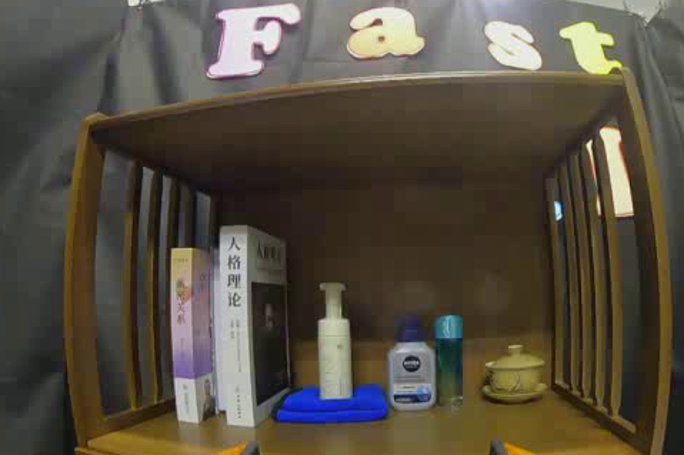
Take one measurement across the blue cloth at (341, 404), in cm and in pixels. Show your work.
True span ~ 12.7 cm
Opposite edges: (278, 407), (384, 402)
Apparent span = sqrt((384 - 278)**2 + (407 - 402)**2) = 106 px
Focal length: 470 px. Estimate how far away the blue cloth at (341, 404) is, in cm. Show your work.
Depth = focal length * true span / apparent span = 470 * 12.7 / 106 = 56.3 cm
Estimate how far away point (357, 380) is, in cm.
68.2
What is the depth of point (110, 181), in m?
0.99
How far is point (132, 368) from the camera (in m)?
0.48
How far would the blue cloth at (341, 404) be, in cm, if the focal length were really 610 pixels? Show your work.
Depth = focal length * true span / apparent span = 610 * 12.7 / 106 = 73.1 cm
